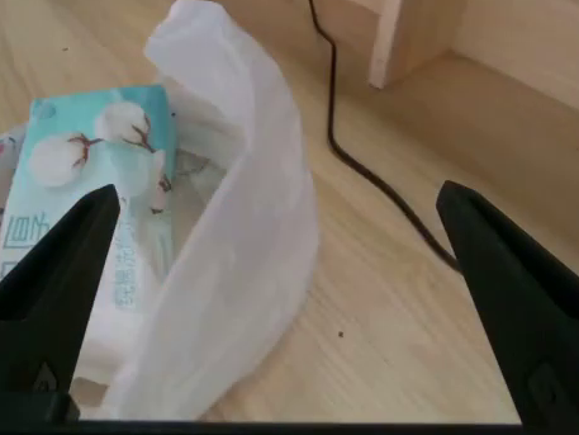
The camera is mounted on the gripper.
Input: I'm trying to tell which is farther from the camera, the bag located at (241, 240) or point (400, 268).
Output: Point (400, 268)
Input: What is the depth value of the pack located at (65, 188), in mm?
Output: Approx. 224mm
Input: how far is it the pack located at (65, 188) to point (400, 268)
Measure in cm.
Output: Approx. 22.5cm
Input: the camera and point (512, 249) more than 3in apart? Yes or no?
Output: Yes
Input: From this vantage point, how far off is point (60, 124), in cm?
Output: Approx. 25.5cm
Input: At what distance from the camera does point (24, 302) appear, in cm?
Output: Approx. 8.1cm
